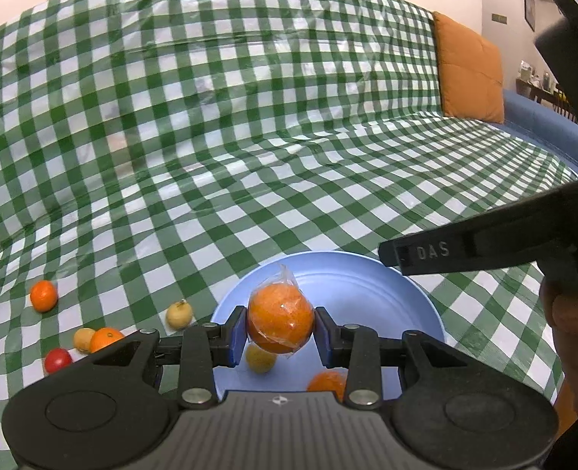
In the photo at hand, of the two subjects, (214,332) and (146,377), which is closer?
(146,377)

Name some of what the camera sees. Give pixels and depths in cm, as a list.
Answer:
- small yellow fruit (260, 358): 20.7 cm
- pale yellow fruit (179, 314): 24.3 cm
- tangerine (44, 295): 23.6 cm
- light blue plate (351, 287): 28.1 cm
- orange cushion (469, 77): 79.4 cm
- orange fruit (327, 383): 17.8 cm

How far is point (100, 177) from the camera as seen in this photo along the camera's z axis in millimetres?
418

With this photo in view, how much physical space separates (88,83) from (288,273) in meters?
0.47

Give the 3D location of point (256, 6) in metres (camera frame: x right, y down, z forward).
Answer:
(-0.065, -0.488, 0.456)

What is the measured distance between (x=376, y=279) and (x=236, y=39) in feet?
1.70

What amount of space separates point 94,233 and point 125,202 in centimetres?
8.0

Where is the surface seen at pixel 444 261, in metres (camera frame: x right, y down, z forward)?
(0.061, 0.010, 0.099)

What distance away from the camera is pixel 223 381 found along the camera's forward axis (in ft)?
0.66

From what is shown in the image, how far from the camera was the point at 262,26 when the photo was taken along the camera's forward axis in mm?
483

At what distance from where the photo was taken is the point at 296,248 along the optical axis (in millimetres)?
336

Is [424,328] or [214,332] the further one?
[424,328]

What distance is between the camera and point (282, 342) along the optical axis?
0.429ft

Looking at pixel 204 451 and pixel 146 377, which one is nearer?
pixel 204 451

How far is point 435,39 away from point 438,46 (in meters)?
0.03

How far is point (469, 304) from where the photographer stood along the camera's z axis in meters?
0.26

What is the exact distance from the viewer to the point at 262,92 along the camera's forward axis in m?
0.54

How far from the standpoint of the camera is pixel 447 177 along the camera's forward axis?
1.626ft
